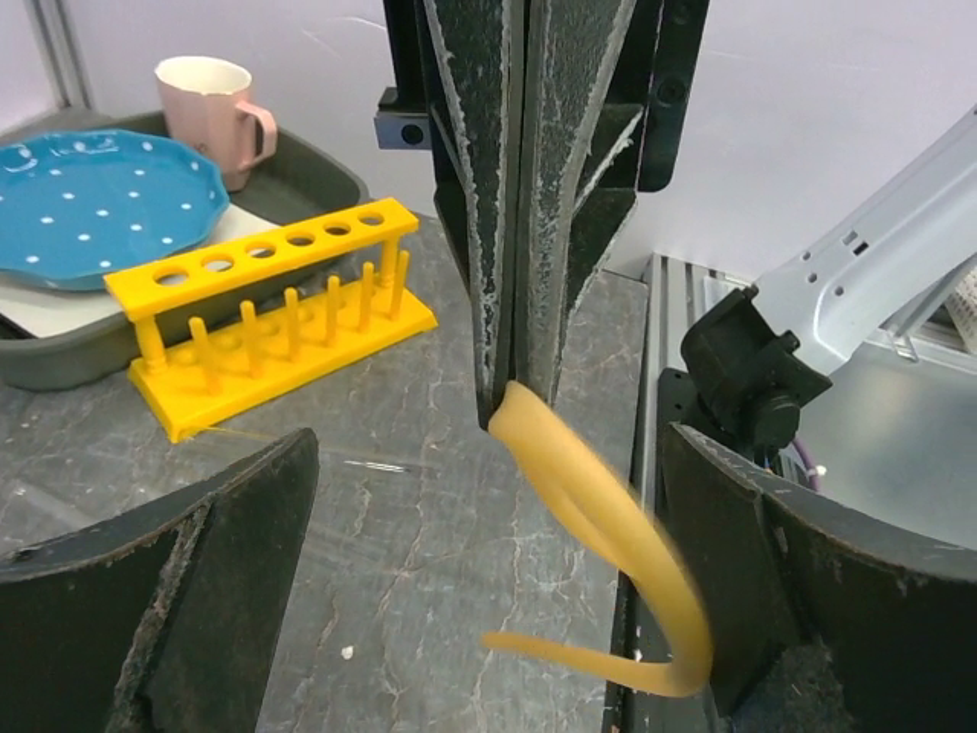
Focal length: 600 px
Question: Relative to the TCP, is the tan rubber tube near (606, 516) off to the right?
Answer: Yes.

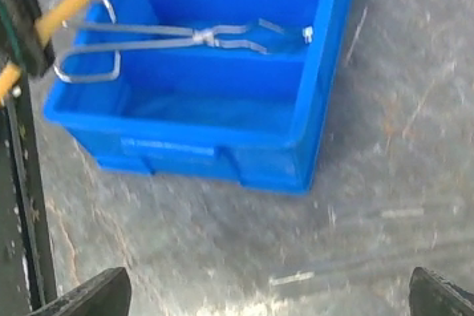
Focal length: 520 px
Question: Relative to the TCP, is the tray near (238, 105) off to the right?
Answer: No.

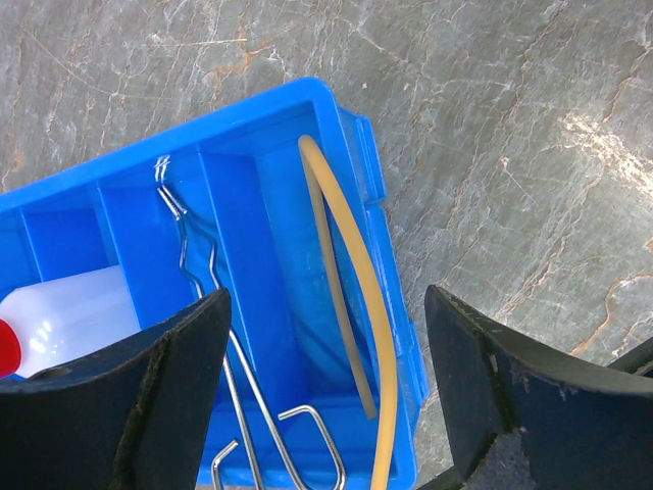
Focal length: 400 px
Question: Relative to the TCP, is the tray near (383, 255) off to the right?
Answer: Yes.

